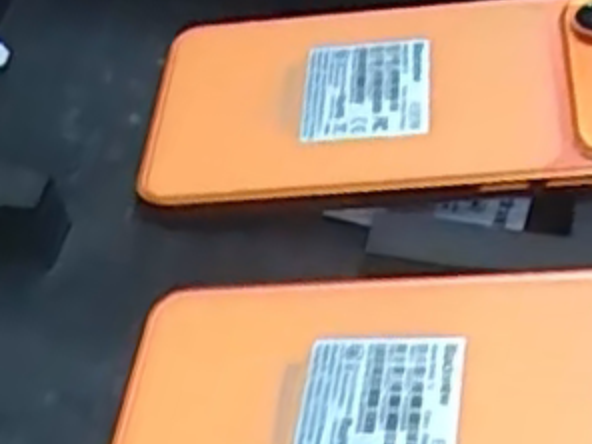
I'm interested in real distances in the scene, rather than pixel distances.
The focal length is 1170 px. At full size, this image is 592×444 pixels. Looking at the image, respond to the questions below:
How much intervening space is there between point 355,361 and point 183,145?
0.294 ft

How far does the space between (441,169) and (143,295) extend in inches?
3.27

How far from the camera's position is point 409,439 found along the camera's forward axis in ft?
0.807

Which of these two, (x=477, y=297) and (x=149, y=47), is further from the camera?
(x=149, y=47)

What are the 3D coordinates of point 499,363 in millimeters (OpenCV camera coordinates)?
(46, 32, 260)

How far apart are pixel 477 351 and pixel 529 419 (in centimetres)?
2.2

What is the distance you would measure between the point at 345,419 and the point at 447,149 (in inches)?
3.21

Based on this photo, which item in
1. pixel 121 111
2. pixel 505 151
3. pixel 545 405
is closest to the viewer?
pixel 545 405

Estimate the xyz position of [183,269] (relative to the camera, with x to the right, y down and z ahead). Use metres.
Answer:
(-0.029, 0.012, 0.307)

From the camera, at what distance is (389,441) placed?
0.809 feet

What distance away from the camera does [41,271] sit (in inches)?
12.32

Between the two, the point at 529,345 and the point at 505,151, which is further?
the point at 505,151

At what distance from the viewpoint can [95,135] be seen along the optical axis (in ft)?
1.138

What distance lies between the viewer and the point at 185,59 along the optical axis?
348mm

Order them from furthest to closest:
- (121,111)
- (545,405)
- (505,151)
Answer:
1. (121,111)
2. (505,151)
3. (545,405)

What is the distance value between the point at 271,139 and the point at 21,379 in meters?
0.089

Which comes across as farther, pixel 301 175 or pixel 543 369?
pixel 301 175

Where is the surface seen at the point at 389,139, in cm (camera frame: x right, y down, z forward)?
(2.5, -2.2, 31.1)

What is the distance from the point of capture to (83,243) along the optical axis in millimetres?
318

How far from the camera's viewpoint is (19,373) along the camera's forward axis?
0.295m

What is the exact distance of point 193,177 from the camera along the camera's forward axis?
12.19 inches

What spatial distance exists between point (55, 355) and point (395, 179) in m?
0.097

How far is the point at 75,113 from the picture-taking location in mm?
361
